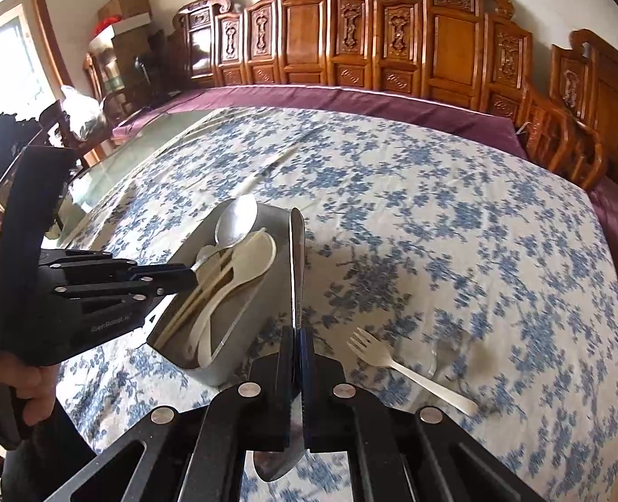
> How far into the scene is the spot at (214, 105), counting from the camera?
115.5 centimetres
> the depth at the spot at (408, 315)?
28.0 centimetres
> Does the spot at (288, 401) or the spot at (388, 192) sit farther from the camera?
the spot at (388, 192)
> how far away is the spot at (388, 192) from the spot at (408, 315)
20.8 centimetres
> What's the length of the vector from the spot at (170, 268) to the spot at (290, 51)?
138.9 centimetres
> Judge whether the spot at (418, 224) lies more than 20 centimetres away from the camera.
yep
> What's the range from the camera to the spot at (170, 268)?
19.9 centimetres
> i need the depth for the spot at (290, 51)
113.3 centimetres
